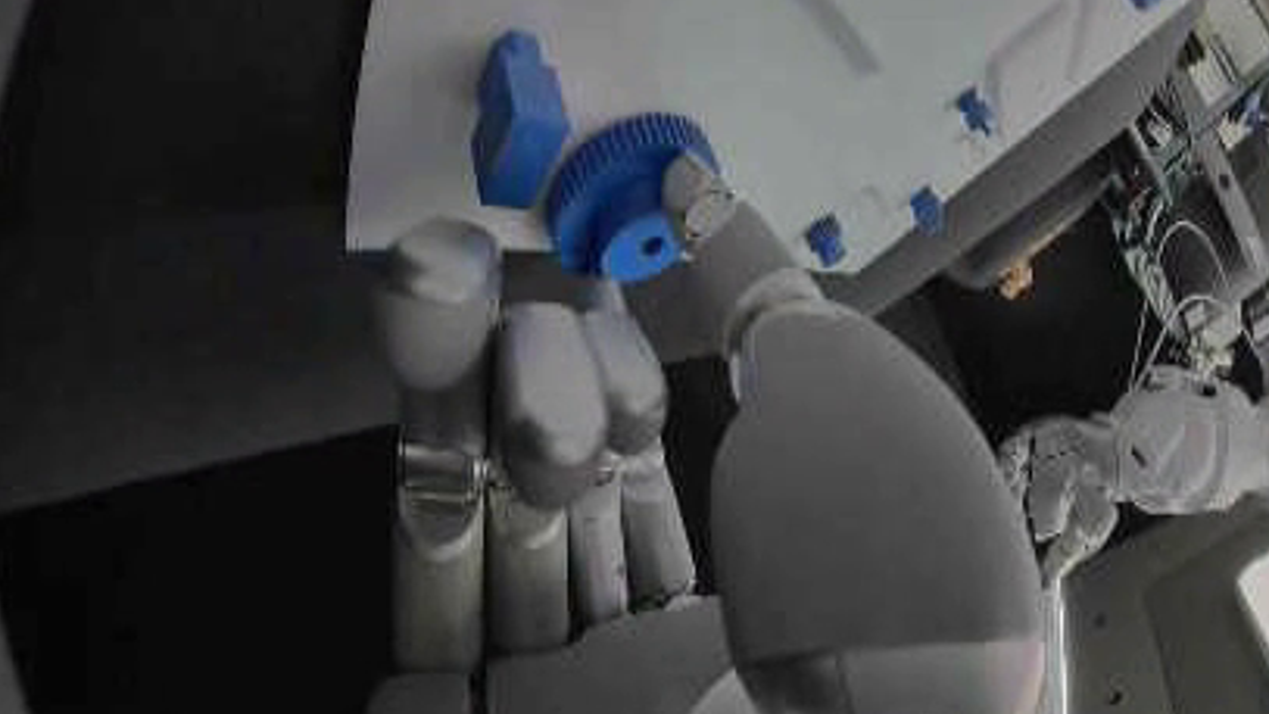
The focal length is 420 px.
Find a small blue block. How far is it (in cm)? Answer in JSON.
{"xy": [519, 116], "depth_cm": 6.5}
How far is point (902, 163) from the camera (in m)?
0.220
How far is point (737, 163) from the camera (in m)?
0.157
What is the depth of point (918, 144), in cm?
20.6
